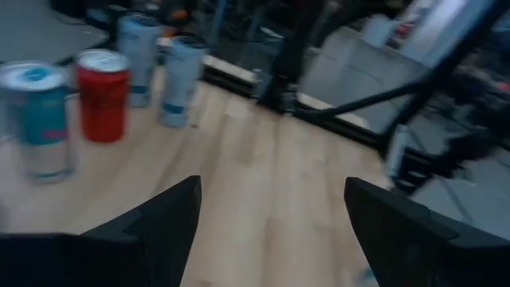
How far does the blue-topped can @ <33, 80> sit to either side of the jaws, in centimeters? 22.2 centimeters left
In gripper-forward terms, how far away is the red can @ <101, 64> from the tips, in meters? 0.237 meters
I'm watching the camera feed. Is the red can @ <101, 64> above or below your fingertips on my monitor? above
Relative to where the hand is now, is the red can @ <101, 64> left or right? left
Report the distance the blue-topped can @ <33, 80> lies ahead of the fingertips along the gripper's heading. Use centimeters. 15.1 centimeters
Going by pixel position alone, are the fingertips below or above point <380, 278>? above
